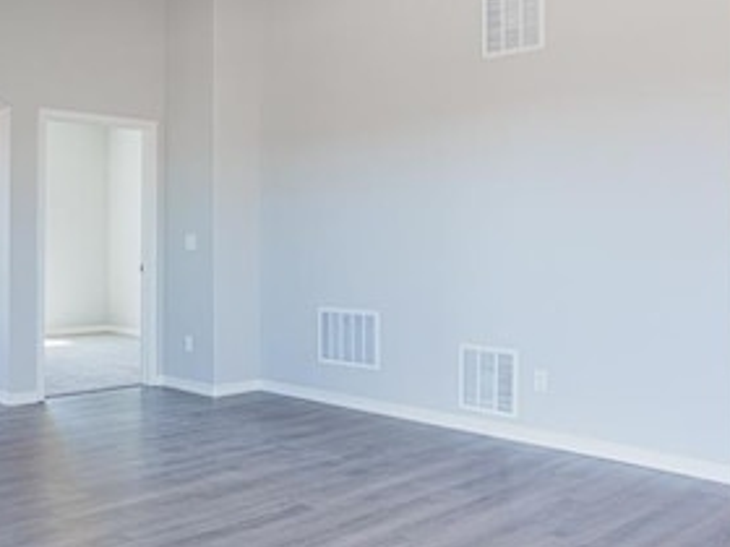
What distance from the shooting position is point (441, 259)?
5.34 m

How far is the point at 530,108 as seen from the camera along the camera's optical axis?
16.1 ft

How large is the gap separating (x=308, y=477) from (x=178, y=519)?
0.84 metres

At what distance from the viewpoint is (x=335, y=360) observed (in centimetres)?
597

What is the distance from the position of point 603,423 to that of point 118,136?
789cm

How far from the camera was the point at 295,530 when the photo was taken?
3.41 m

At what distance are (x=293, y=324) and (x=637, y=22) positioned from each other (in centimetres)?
308

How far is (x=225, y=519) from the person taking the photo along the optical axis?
3.50 meters

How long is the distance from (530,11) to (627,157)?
3.37 feet

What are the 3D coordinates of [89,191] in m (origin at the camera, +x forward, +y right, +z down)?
(10.52, -3.60, -1.07)

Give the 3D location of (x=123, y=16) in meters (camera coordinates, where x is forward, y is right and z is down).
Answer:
(6.26, -1.89, -2.00)

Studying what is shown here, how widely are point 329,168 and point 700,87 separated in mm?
2479

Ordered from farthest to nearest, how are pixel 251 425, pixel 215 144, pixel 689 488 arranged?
pixel 215 144 → pixel 251 425 → pixel 689 488

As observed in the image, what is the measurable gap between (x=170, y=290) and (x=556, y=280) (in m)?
3.11

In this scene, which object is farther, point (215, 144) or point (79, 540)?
point (215, 144)

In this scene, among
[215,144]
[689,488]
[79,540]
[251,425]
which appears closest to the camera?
[79,540]

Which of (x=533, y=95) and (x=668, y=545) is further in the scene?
(x=533, y=95)

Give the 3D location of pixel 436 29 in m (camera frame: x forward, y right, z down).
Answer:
(5.31, 0.42, -1.53)

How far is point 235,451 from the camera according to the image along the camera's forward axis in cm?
462

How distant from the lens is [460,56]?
520cm

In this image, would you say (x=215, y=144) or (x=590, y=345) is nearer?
(x=590, y=345)

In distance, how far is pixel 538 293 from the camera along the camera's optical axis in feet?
16.1

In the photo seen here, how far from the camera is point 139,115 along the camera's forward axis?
6402mm
